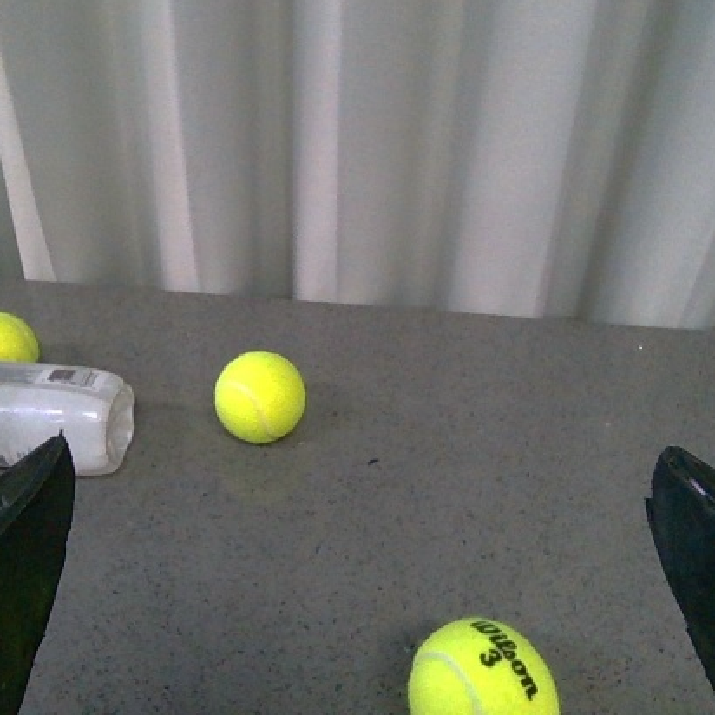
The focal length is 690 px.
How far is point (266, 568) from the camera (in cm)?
43.0
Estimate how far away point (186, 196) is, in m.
0.68
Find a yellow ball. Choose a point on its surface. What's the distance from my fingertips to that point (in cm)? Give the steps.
Where the fingertips would meet: at (348, 462), depth ≈ 10.0 cm
Yellow ball: at (261, 386), depth ≈ 50.3 cm
Forward = object depth − fingertip depth = 50.3 − 10.0 = 40.3 cm
Right of the fingertips ≈ -3.2 cm
Down from the fingertips ≈ 3.5 cm
Straight-line distance = √(forward² + right² + down²) = √(40.3² + (-3.2)² + 3.5²) = 40.6 cm
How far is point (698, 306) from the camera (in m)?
0.68
